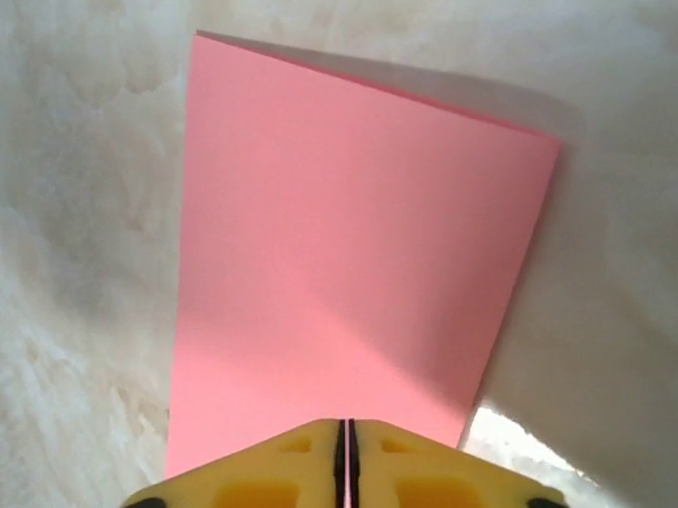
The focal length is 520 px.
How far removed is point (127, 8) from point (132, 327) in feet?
0.351

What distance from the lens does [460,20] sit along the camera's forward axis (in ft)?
0.285

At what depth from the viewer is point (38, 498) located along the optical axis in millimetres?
315

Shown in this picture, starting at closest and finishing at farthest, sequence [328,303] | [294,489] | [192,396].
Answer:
[294,489] → [328,303] → [192,396]

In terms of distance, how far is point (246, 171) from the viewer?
0.427 feet

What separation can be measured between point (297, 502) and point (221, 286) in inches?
3.54

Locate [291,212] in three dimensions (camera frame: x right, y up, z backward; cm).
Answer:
(-1.1, 1.0, -12.3)

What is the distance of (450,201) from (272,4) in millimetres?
60

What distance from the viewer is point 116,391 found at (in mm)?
209

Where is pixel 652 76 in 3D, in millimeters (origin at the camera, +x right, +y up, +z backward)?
(44, 25, -71)

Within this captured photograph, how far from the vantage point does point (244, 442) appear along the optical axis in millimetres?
157

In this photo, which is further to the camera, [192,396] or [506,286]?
[192,396]

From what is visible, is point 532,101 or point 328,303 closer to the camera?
point 532,101

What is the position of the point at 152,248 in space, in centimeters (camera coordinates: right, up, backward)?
(-6.1, 0.2, -16.8)

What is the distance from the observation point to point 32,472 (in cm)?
31.3

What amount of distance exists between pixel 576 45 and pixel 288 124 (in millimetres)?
63

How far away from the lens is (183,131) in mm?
144

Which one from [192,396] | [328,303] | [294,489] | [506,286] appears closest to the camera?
[294,489]

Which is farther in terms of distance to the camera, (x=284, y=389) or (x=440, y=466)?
(x=284, y=389)

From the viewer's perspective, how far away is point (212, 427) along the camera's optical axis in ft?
0.549

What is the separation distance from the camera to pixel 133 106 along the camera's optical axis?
6.20 inches

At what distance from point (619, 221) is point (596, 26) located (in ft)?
0.095

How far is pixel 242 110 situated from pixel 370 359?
68mm
